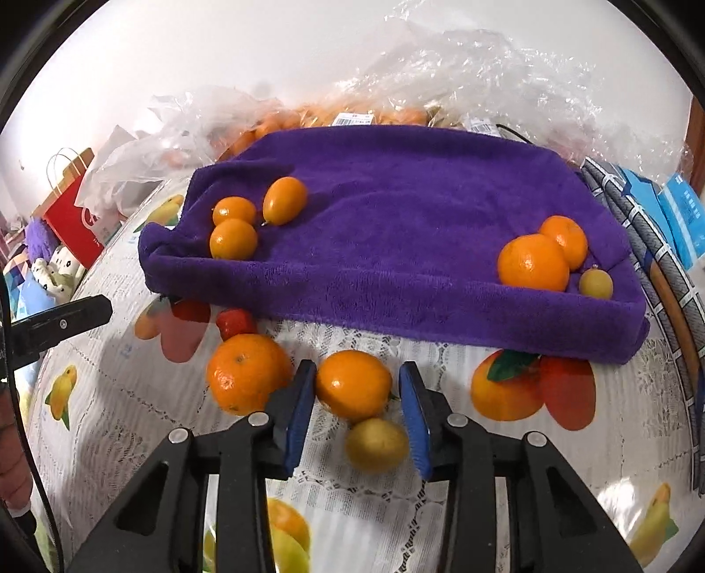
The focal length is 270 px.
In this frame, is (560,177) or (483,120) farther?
(483,120)

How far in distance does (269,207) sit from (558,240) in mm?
202

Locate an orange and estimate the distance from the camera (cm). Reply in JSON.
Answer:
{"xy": [353, 383], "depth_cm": 10.5}

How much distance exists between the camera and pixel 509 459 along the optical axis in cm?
6.2

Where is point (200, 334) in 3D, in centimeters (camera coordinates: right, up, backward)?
(-10.3, -2.3, -15.6)

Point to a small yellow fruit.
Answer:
(596, 284)

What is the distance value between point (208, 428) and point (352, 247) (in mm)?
144

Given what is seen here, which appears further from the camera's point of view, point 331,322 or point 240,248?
point 240,248

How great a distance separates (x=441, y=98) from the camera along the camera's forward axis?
265 millimetres

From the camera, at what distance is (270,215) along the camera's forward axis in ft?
0.611

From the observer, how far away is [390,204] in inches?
7.95

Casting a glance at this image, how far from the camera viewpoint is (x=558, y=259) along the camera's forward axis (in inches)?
4.50

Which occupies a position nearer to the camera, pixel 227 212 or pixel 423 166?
pixel 227 212

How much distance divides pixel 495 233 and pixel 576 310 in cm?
9.1

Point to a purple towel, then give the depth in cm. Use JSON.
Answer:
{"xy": [397, 211], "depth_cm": 19.6}

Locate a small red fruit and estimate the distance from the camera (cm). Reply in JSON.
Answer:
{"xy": [236, 321], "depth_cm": 13.3}

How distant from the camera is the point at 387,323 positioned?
5.33 inches

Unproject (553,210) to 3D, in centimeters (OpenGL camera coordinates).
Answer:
(17.2, 7.8, -18.4)

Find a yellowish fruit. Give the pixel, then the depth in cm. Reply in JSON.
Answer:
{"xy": [377, 445], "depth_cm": 9.5}

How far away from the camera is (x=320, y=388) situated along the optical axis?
110 mm

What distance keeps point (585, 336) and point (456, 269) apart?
90 millimetres

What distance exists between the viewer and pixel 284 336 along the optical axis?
149 millimetres
